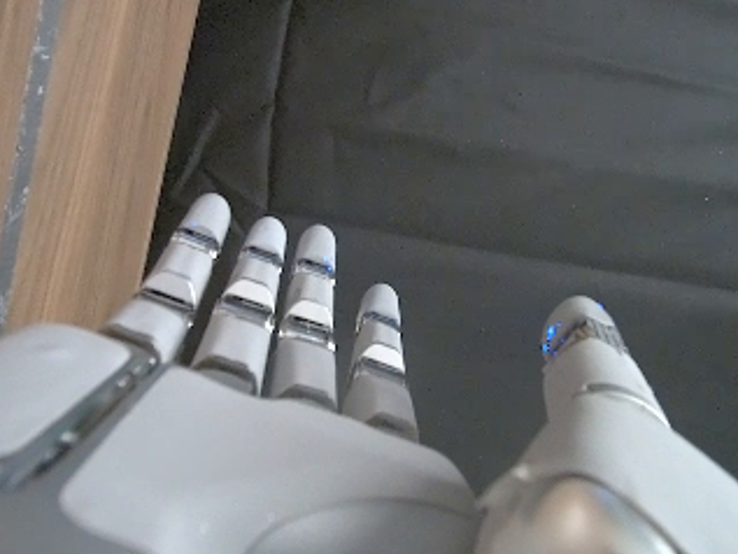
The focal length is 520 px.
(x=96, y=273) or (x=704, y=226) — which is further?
(x=704, y=226)

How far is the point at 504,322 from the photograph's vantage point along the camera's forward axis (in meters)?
0.563

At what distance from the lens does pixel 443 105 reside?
52.4 centimetres

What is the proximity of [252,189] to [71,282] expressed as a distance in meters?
0.213

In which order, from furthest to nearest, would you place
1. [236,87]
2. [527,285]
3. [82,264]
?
[527,285]
[236,87]
[82,264]

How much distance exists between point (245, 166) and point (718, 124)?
1.680ft

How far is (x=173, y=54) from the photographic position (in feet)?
1.430

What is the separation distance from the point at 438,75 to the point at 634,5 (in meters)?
0.220

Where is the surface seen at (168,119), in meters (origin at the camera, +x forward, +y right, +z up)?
(0.457, -0.178, 0.129)

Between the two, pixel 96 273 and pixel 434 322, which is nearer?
pixel 96 273

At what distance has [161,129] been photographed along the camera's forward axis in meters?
0.445

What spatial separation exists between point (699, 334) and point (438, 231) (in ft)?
1.111

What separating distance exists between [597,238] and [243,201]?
379 mm

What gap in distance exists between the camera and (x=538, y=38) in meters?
0.532

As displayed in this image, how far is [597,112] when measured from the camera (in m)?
0.550

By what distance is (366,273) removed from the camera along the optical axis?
0.531 metres

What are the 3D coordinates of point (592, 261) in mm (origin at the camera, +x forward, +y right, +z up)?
(571, 244, 15)

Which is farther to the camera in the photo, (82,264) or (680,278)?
(680,278)

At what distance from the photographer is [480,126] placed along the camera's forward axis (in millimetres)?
532

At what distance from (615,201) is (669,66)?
0.464ft

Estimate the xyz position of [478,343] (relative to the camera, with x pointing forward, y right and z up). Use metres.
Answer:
(0.561, 0.118, -0.066)

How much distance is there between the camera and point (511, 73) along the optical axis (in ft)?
1.743

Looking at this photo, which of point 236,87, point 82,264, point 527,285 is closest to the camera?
point 82,264
